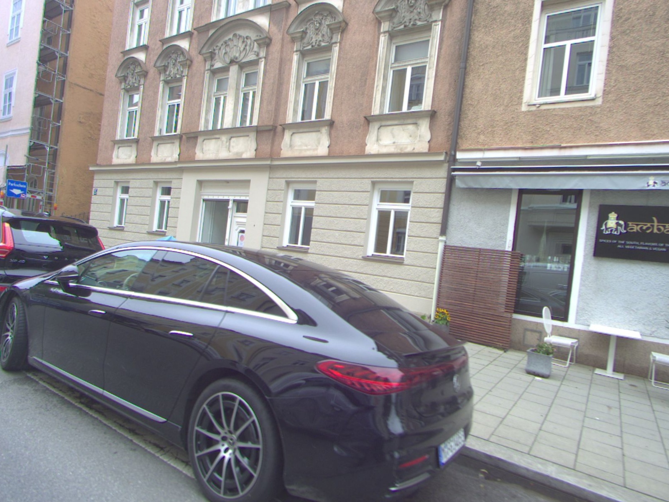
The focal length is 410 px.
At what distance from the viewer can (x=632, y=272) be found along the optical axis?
280 inches

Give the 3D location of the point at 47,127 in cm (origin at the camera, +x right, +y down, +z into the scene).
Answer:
(-1389, -574, 2025)

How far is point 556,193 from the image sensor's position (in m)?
9.40

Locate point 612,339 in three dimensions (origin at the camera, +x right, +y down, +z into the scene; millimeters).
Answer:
(4803, 1470, 7040)

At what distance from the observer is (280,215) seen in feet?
38.1

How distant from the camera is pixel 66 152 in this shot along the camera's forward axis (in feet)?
63.6

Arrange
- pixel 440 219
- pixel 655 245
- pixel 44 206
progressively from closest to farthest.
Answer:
pixel 655 245 < pixel 440 219 < pixel 44 206

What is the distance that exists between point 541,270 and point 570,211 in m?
4.51

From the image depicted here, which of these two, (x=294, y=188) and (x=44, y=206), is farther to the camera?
(x=44, y=206)

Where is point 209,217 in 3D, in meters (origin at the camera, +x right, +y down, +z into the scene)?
(-4.26, -1.10, 14.14)

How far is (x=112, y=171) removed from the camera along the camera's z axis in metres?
16.7

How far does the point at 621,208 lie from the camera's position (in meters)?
7.21

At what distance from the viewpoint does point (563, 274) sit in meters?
7.71

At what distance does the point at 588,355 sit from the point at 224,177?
10.5m

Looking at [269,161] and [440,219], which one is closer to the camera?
[440,219]

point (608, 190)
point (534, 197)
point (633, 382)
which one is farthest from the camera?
point (534, 197)

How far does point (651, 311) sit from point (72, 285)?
8393mm

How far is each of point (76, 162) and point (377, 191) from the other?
54.2ft

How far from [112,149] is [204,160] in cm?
603

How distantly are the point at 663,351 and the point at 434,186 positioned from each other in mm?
5009

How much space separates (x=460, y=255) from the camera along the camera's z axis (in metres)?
8.55

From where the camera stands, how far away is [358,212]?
33.4ft

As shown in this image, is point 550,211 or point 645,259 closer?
point 645,259
